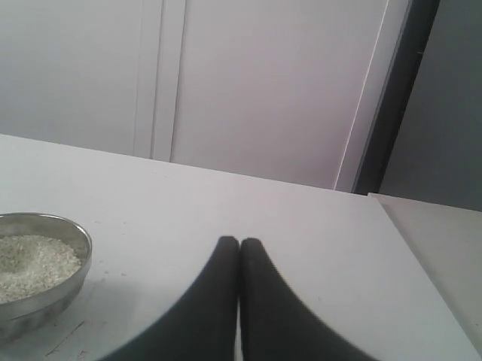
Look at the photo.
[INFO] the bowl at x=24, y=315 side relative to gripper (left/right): left
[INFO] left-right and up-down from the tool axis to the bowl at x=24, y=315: left: 17.6 cm, down: 15.4 cm
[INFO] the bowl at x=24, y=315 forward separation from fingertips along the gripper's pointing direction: 14.8 cm
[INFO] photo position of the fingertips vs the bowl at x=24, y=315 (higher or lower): higher
